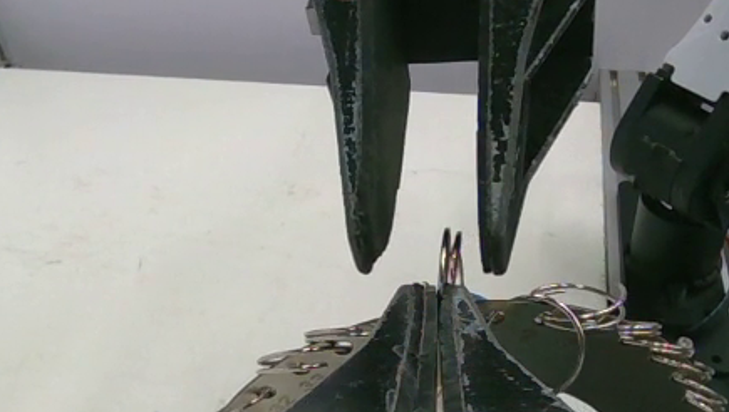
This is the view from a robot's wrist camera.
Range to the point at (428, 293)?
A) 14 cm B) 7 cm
A) 14 cm
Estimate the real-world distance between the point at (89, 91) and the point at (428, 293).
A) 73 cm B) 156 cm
A) 73 cm
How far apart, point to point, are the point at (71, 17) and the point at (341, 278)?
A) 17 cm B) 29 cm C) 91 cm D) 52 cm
D) 52 cm
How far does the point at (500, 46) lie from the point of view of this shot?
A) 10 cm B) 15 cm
B) 15 cm
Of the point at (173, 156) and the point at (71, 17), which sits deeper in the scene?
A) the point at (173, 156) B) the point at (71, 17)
B) the point at (71, 17)
